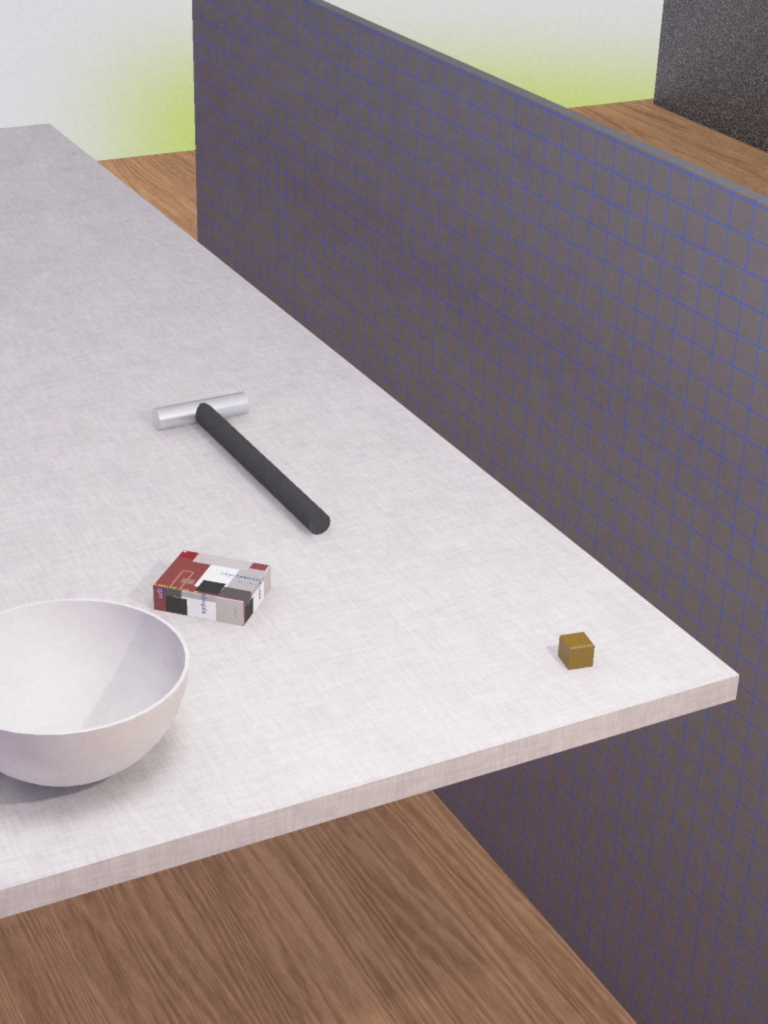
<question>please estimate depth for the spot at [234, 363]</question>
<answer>~214 centimetres</answer>
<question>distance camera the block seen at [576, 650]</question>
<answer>~153 centimetres</answer>
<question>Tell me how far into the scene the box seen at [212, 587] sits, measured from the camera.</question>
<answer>~160 centimetres</answer>
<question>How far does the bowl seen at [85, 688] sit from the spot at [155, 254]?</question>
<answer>~116 centimetres</answer>
